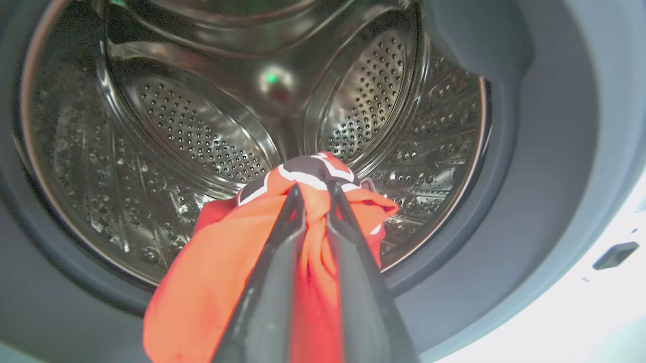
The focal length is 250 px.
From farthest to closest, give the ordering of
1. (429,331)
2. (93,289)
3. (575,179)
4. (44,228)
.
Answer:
(429,331)
(93,289)
(44,228)
(575,179)

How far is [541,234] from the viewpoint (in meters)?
0.14

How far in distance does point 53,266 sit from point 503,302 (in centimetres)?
28.6

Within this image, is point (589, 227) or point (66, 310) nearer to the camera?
point (589, 227)

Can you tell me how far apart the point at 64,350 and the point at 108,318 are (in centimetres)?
3.4

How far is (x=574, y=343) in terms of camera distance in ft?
0.63

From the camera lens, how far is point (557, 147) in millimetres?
119

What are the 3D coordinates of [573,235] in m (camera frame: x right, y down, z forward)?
(0.130, 0.031, 0.123)

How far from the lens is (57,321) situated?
0.14 m

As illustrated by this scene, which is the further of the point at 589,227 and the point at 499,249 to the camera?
the point at 499,249

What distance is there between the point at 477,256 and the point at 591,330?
0.11 metres

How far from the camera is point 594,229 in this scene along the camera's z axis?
4.59 inches

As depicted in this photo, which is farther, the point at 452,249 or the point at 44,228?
the point at 452,249

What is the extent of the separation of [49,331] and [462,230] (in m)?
0.29

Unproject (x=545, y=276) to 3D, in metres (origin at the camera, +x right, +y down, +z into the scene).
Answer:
(0.134, 0.061, 0.145)

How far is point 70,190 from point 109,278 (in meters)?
0.07

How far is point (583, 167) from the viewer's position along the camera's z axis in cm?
10.6

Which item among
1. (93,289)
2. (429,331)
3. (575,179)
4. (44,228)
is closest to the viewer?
(575,179)

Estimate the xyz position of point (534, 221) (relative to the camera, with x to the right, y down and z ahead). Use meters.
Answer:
(0.128, 0.028, 0.146)

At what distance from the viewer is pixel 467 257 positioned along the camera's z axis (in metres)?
0.20

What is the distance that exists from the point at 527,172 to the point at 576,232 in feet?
0.13

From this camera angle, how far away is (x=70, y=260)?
0.15 m

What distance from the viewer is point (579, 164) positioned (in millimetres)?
108
